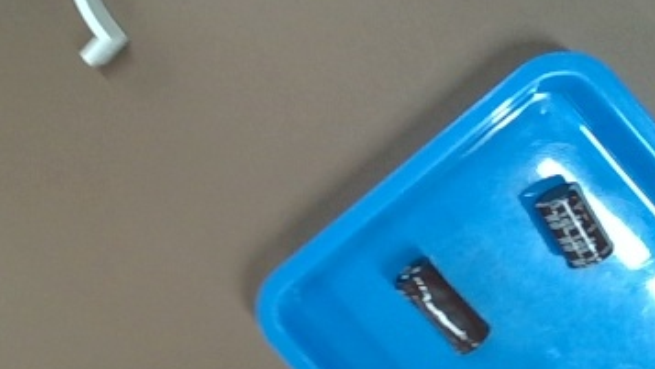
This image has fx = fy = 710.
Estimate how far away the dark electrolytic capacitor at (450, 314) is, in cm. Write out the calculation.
Actual span: about 6.7 cm
Opposite edges: (407, 268), (480, 346)
Span in the image = sqrt((480 - 407)^2 + (346 - 268)^2) = 107 px
Distance = focal length * actual span / span in the image = 710 * 6.7 / 107 = 44.5 cm
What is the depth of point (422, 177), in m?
0.432
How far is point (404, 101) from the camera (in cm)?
45.5
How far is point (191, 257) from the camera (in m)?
0.499
